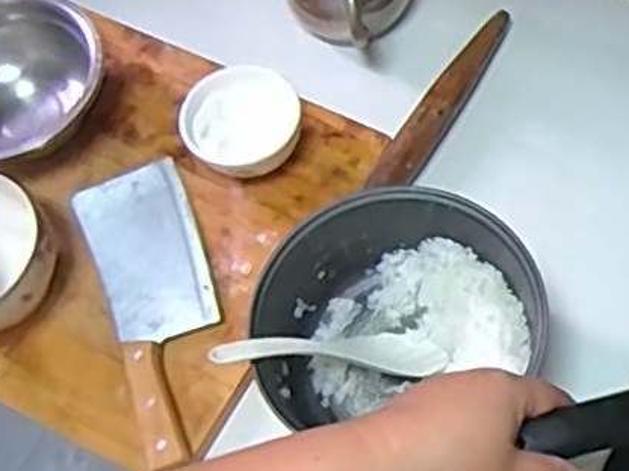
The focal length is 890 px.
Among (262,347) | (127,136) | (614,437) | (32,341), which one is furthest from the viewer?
(127,136)

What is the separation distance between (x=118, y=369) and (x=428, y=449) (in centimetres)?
38.2

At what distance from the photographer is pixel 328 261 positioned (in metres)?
0.704

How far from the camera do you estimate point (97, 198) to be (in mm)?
814

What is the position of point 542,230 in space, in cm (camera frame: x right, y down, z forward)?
(22.5, -0.5, 85.5)

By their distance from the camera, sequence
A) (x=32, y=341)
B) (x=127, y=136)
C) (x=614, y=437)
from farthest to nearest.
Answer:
(x=127, y=136) > (x=32, y=341) > (x=614, y=437)

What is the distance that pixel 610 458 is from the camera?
638 millimetres

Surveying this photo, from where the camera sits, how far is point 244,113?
78.0 centimetres

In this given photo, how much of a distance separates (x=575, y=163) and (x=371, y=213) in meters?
0.282

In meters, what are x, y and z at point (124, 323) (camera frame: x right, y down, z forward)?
(-0.146, 0.073, 0.739)

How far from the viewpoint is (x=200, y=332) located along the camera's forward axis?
733 mm

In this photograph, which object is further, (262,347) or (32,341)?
(32,341)

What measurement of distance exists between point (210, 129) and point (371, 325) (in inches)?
8.44

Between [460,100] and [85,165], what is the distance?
0.336m

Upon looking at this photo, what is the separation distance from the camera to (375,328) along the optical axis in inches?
28.69

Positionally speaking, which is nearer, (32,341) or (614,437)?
(614,437)

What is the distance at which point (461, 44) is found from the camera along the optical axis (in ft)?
2.714

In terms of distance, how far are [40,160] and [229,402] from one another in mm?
284

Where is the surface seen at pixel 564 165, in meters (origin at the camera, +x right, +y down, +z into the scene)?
(0.251, -0.070, 0.867)

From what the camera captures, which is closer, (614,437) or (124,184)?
(614,437)

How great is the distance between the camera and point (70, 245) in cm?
79.9

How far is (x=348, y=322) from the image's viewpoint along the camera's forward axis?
731 mm

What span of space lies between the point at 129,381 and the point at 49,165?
0.751 ft
